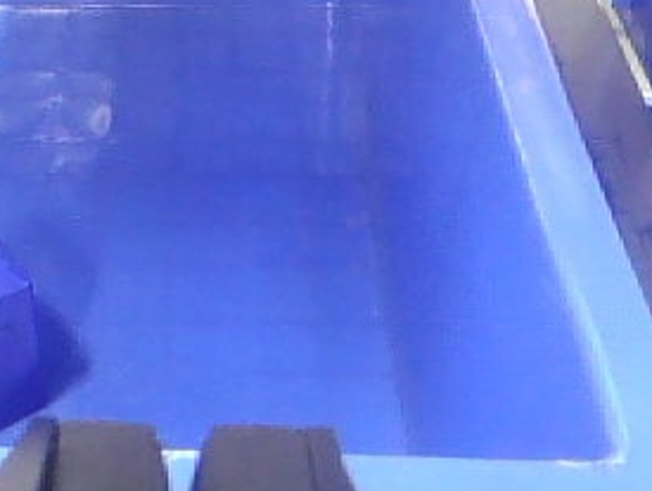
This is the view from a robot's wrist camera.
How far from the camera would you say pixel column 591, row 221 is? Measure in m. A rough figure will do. Looks like 0.29 meters.
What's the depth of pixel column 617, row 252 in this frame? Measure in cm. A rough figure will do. That's 28 centimeters.
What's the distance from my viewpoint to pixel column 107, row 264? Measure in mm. It's roughly 501 millimeters from the lens.
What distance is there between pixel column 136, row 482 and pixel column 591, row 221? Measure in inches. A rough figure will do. Looks like 8 inches.
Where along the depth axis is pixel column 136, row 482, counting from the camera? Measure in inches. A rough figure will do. 4 inches.
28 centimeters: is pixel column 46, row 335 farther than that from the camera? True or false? true
